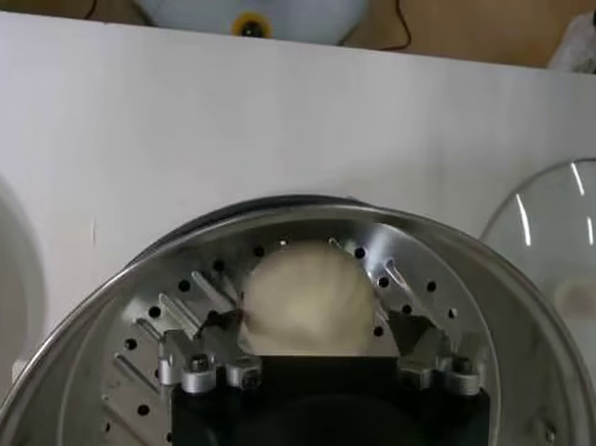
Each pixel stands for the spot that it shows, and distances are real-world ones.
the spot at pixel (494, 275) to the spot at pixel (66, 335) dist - 0.20 metres
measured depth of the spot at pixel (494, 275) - 0.19 metres
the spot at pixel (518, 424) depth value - 0.26 metres
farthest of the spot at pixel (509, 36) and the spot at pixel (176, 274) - the spot at pixel (509, 36)
